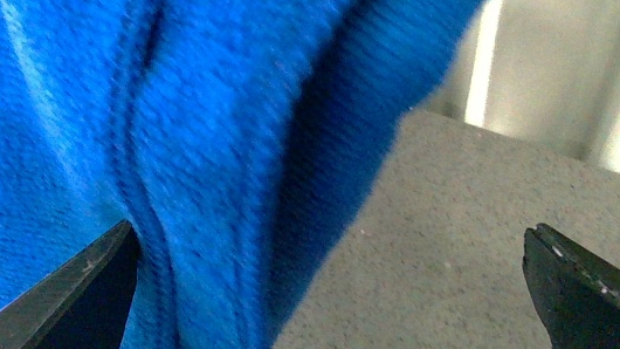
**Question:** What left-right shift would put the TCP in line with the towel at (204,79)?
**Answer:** My estimate is 2.1 centimetres to the left.

